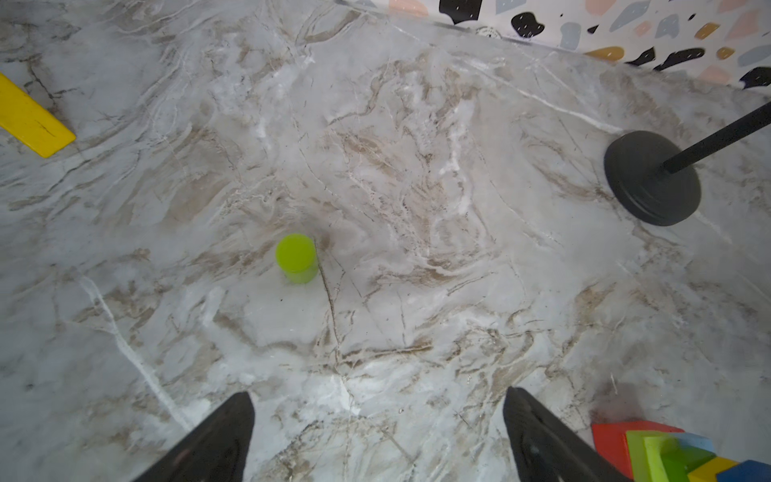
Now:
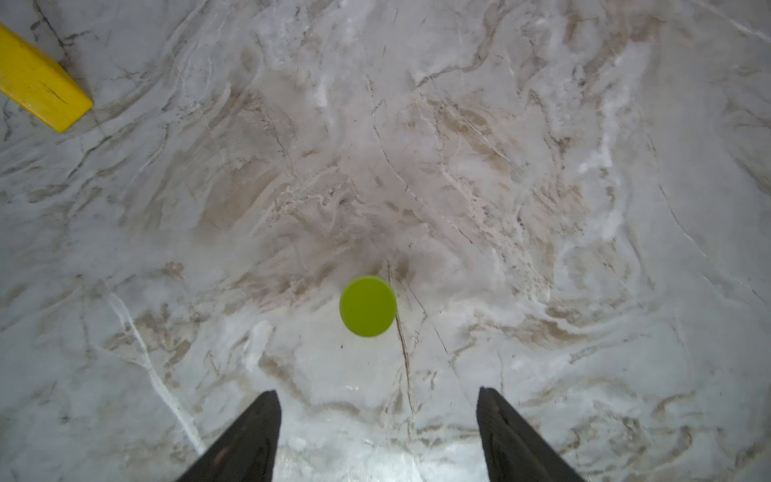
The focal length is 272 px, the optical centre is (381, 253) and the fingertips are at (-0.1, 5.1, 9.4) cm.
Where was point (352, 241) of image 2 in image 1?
[287, 225]
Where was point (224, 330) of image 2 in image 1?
[184, 296]
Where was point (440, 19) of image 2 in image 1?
[342, 85]
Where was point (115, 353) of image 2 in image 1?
[84, 324]
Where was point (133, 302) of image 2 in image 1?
[103, 281]
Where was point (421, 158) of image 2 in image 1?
[334, 168]
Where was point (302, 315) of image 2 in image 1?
[249, 279]
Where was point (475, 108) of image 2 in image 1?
[369, 137]
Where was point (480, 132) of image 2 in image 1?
[373, 152]
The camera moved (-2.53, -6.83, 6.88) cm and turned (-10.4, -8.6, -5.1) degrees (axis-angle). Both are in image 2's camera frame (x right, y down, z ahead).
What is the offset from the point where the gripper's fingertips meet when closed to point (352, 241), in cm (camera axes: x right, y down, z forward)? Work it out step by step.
Match in image 1: (287, 225)
Lens distortion: small
With the camera's turn undone = (287, 225) rotated by (10.4, 8.6, 5.1) degrees = (333, 169)
Parallax in y = 169 - 241 = -72 px
Pixels from centre = 169 - 253 = -84 px
Depth = (focal length × move down - pixels from centre × move ahead) / parallax = (272 × (-6.83) - (-84) × 6.88) / (-72) = (-1857.76 - (-577.92)) / (-72) = -1279.84 / (-72) = 17.8 cm
Right of the camera = (x - centre x) × depth / focal length = (352 - 381) × 17.8 / 272 = -1.9 cm
Down from the camera = (y - centre y) × depth / focal length = (241 - 253) × 17.8 / 272 = -0.8 cm
Offset = (right, down, depth) - fingertips = (-1.9, -0.8, 17.8) - (-0.1, 5.1, 9.4) = (-1.8, -5.9, 8.4) cm
Between the fingers? no
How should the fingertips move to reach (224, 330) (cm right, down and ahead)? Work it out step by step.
Match in image 1: (184, 296)
Lens distortion: small
With the camera's turn undone = (184, 296) rotated by (10.4, 8.6, 5.1) degrees = (241, 230)
Parallax in y = 230 - 330 = -100 px
Pixels from centre = 230 - 253 = -23 px
Depth = (focal length × move down - pixels from centre × move ahead) / parallax = (272 × (-6.83) - (-23) × 6.88) / (-100) = (-1857.76 - (-158.24)) / (-100) = -1699.52 / (-100) = 17.0 cm
Right of the camera ≈ -9.8 cm
Down from the camera ≈ 4.5 cm
Offset = (right, down, depth) - fingertips = (-9.8, 4.5, 17.0) - (-0.1, 5.1, 9.4) = (-9.7, -0.6, 7.6) cm
Between the fingers? no
